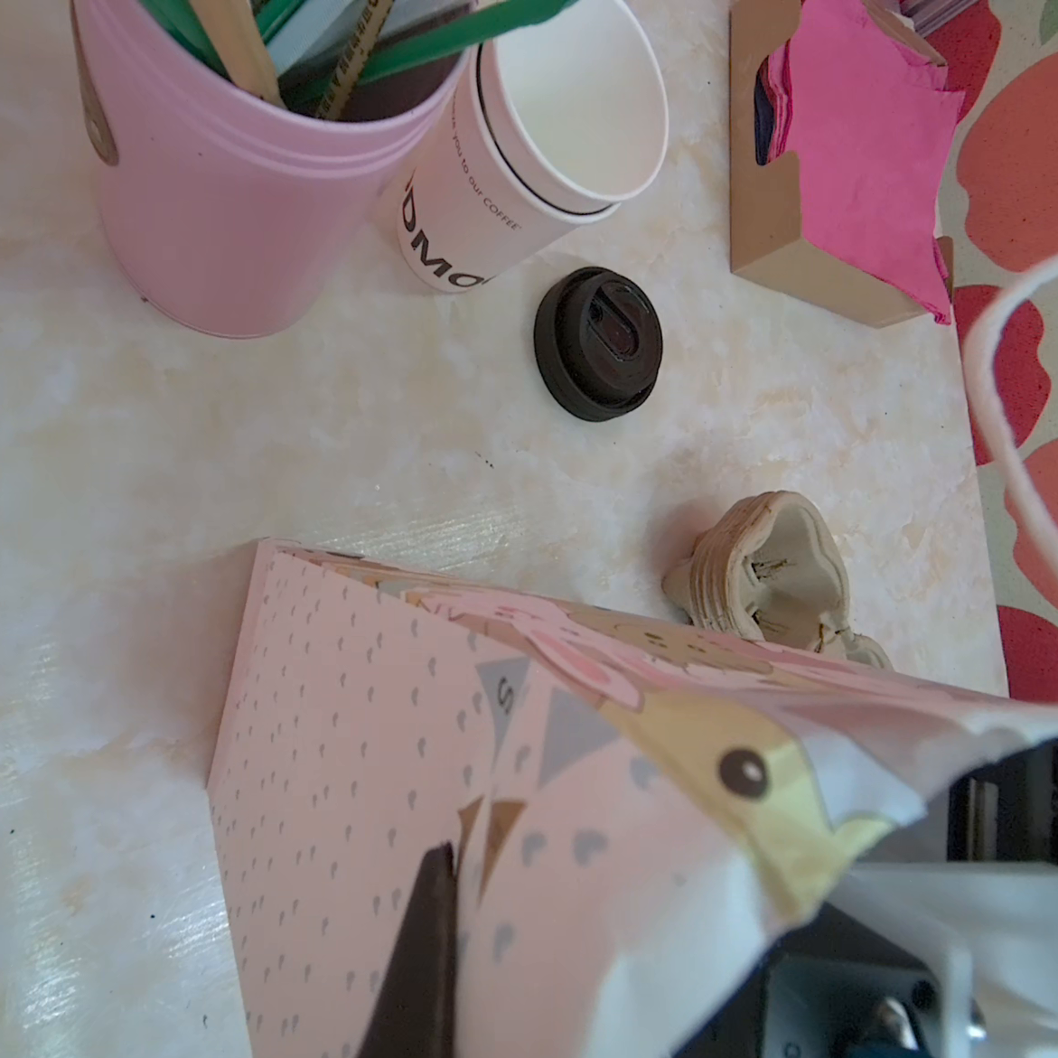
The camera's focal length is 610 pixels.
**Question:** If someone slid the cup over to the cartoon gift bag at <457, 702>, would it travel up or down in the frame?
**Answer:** down

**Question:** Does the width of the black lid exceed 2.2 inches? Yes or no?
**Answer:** yes

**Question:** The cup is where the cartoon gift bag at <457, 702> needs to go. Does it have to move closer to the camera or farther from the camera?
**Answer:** farther

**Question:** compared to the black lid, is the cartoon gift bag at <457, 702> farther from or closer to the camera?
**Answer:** closer

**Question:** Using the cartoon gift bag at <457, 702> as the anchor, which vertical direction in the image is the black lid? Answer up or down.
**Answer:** up

